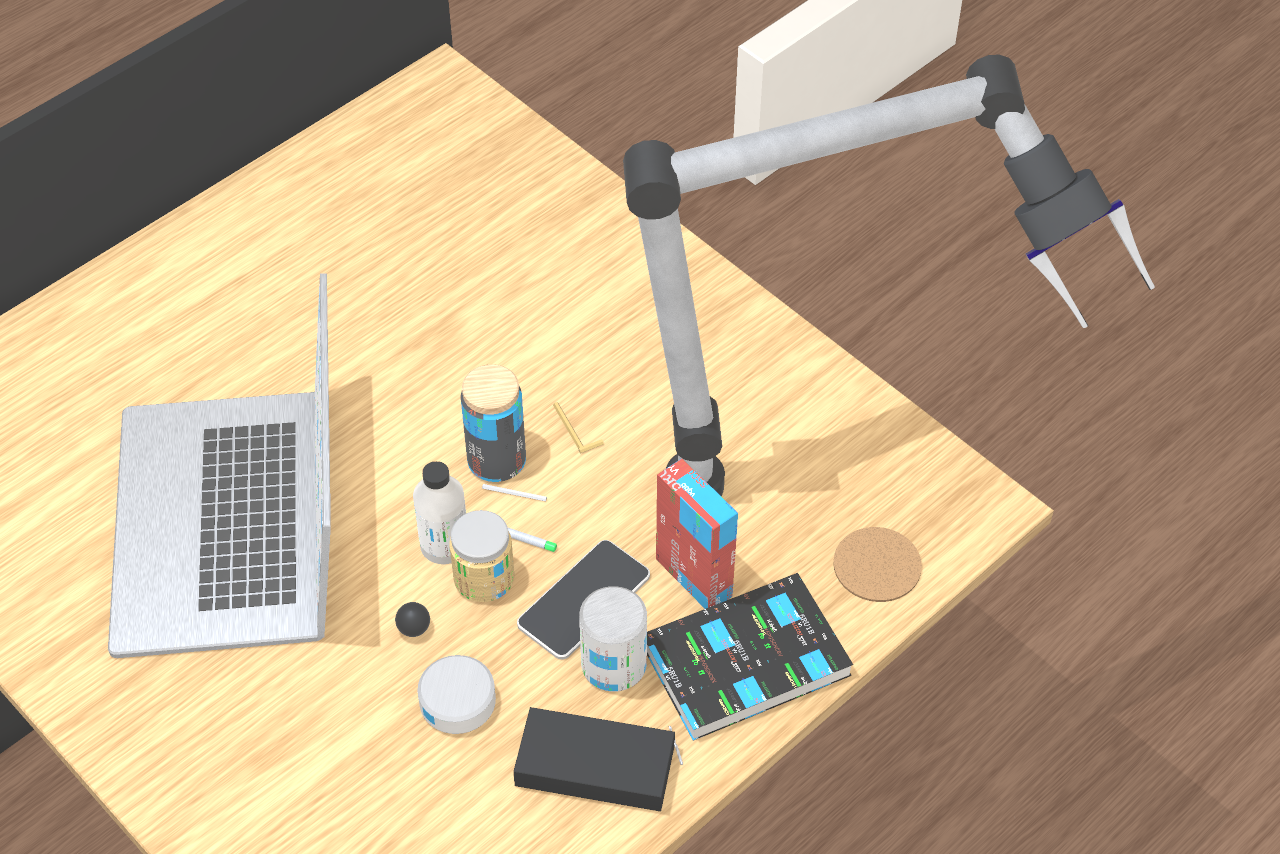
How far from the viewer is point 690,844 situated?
10.436ft

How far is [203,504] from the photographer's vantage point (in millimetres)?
2498

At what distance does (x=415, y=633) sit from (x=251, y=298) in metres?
0.575

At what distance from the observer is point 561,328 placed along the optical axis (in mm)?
2681

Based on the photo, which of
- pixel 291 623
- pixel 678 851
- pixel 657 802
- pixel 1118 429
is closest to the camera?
pixel 657 802

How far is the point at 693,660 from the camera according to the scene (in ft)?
7.725

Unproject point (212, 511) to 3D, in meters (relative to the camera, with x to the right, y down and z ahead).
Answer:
(-0.507, 0.100, 2.491)

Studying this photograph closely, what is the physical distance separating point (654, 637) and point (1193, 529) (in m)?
1.481

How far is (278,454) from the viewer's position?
2542 millimetres

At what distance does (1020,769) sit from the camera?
10.694 feet

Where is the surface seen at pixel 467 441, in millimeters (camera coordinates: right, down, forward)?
(-205, 17, 2492)

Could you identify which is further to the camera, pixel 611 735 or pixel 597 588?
pixel 597 588

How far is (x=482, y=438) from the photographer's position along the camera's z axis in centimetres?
246.1

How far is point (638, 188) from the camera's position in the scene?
207.1cm

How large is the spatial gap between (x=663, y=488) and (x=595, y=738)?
11.24 inches

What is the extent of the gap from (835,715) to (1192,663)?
587mm

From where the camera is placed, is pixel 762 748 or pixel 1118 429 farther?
pixel 1118 429
